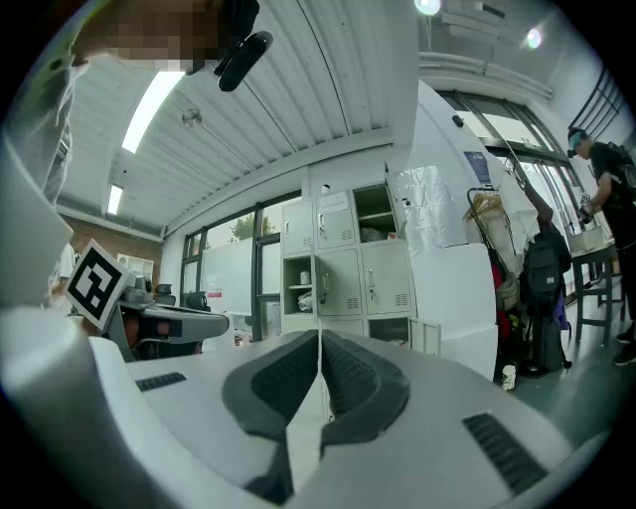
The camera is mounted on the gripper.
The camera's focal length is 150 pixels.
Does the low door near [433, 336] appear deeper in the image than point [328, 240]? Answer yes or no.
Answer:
no
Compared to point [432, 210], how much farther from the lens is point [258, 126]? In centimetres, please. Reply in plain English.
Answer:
Estimated 47.3 cm.
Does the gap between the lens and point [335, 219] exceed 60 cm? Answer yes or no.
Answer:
yes
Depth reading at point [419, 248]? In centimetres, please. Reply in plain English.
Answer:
83.6 cm.
